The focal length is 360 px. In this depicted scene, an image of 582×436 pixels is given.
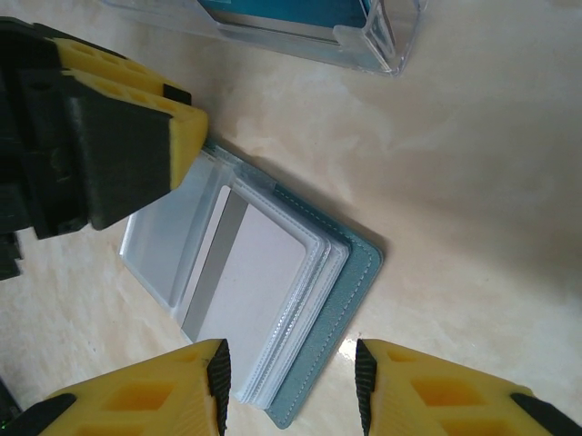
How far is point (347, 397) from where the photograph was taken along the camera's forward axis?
15.3cm

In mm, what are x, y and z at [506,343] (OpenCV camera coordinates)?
(70, 40, 115)

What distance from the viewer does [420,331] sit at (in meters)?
0.132

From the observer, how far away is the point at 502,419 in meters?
0.056

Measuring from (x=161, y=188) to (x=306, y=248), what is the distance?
7.0cm

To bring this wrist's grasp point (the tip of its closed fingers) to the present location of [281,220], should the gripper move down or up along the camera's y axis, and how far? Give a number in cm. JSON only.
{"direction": "up", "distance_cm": 3.6}

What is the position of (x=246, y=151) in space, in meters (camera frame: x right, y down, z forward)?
(-0.022, -0.035, 0.175)

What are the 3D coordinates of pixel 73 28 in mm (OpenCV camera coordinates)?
(-166, -147, 269)

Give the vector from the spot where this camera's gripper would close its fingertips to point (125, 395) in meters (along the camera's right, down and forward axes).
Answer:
(-0.033, -0.002, -0.025)

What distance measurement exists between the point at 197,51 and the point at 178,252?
0.352ft

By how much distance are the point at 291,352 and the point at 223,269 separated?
0.050 m

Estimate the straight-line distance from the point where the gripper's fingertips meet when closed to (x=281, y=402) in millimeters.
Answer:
92

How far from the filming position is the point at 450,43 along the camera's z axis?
0.117 m

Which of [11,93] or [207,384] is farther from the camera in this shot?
[11,93]

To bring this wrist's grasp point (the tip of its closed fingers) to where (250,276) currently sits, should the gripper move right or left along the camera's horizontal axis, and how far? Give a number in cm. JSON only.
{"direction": "left", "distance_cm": 1.9}

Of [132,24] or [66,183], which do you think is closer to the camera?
[66,183]

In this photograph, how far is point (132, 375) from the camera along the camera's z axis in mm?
71

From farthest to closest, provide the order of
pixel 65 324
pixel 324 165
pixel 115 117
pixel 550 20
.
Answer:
pixel 65 324 → pixel 324 165 → pixel 115 117 → pixel 550 20

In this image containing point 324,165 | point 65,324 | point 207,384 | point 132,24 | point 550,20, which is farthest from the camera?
point 65,324

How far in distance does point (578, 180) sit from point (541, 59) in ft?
0.120

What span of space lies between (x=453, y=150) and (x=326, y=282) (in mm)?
69

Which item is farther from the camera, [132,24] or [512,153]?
[132,24]

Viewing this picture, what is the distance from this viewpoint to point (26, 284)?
0.384m

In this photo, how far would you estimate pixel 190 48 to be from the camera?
0.192m

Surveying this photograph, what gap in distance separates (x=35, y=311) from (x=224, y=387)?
1.271 ft

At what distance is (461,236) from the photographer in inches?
4.75

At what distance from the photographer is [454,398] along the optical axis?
0.228 feet
